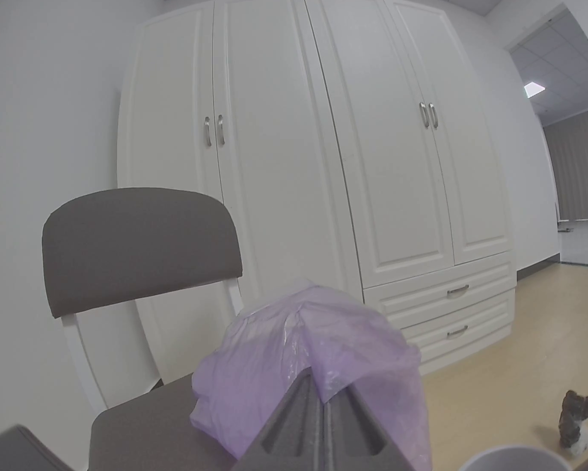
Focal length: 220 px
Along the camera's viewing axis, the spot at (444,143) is 727 mm out.
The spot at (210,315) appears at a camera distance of 691 mm.
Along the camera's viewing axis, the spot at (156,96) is 700 mm out.
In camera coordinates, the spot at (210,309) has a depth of 691 mm.
